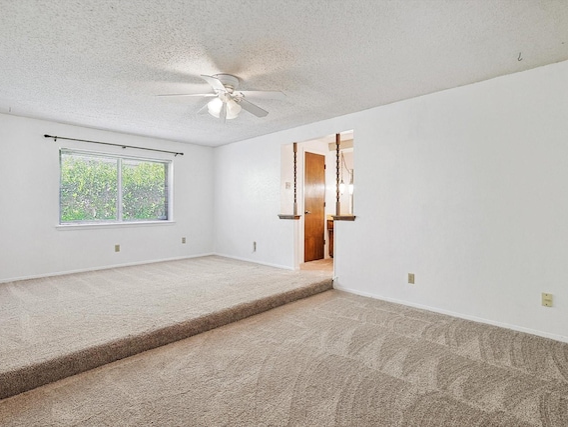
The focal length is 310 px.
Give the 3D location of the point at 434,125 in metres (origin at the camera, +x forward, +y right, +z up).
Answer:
(3.39, 1.62, 0.94)

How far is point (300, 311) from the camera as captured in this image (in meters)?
3.45

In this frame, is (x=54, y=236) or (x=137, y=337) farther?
(x=54, y=236)

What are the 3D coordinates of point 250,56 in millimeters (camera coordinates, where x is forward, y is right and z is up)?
(2550, -278, 1275)

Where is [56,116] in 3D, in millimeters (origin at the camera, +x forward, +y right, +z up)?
(4245, -3108, 1321)

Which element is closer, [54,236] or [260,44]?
[260,44]

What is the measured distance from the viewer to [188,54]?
2499 millimetres

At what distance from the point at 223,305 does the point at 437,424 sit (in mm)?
2081

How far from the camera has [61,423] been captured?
1.68 metres

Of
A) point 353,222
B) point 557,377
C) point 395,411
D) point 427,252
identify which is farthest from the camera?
point 353,222

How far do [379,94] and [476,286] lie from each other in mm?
2219

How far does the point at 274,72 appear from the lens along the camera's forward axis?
2.86 metres

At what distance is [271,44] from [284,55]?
0.20 meters

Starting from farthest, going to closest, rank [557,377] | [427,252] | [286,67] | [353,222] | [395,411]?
[353,222], [427,252], [286,67], [557,377], [395,411]

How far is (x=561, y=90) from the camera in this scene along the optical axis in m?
2.67

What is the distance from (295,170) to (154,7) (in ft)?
11.4

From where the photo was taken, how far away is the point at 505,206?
2956 mm

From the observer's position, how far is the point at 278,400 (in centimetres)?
189

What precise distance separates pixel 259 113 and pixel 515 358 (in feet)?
9.89

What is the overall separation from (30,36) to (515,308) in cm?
455

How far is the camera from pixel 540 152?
2.77 metres

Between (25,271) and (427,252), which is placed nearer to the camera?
(427,252)

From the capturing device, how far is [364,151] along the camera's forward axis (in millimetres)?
4001
